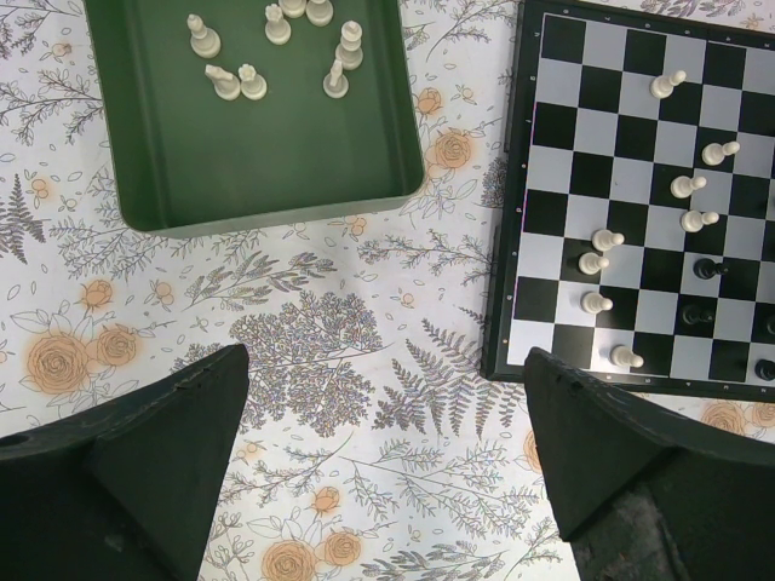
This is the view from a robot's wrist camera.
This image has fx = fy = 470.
In order to be centred horizontally, the chessboard located at [598, 151] would have to be shifted to the left.
In image terms, to be aligned with the gripper, the black pawn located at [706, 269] must travel to the left.
Sliding the floral cloth located at [385, 465] over to the black pawn would move it in the image in this vertical direction: up.
Left/right direction to push the floral cloth located at [385, 465] to the black pawn: right.
Since the chessboard located at [598, 151] won't move, the green tray located at [206, 164] must go to the right in the image to meet it.
